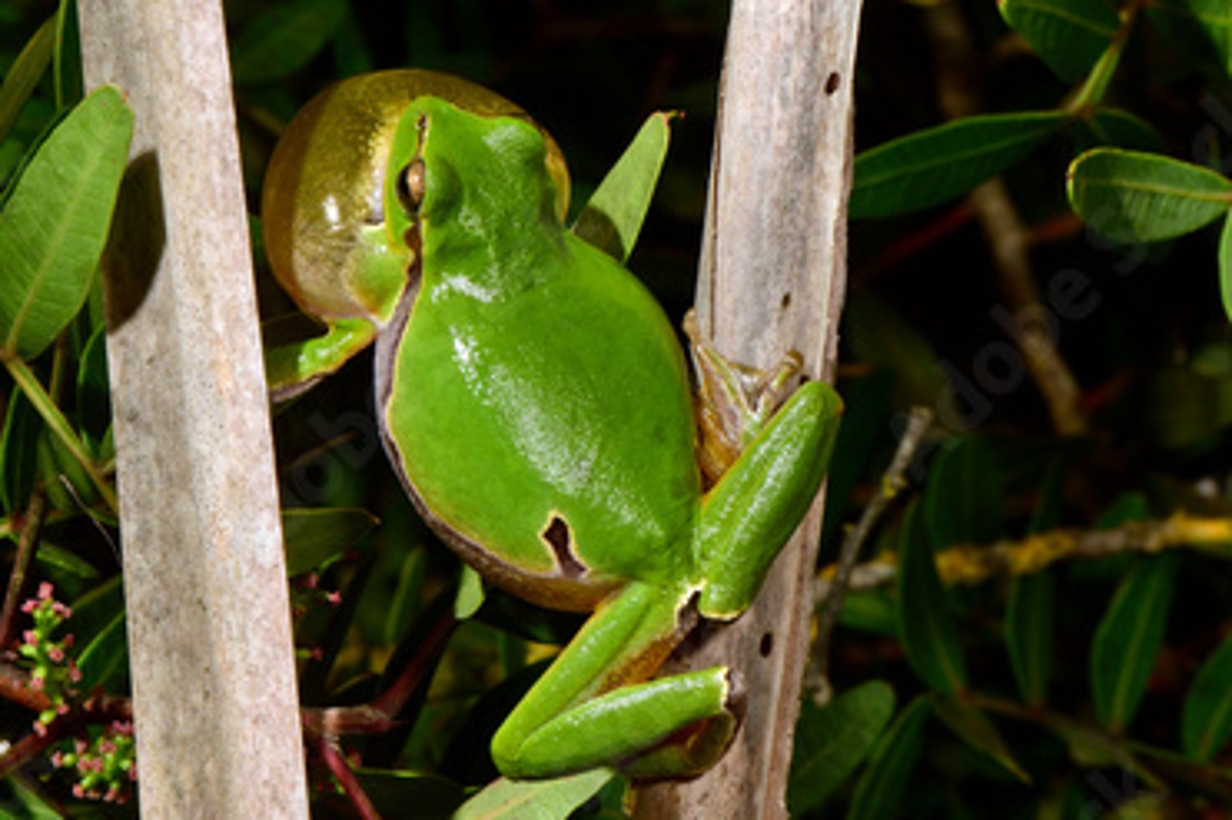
Query: What's the grasp width for the green tree frog at column 542, row 403, in mm?
Result: 21
Query: Estimate the physical length of the green tree frog at column 542, row 403 from the picture. I need it in mm.
Result: 52
Query: Say the depth of the green tree frog at column 542, row 403. I need it in mm.
Result: 166
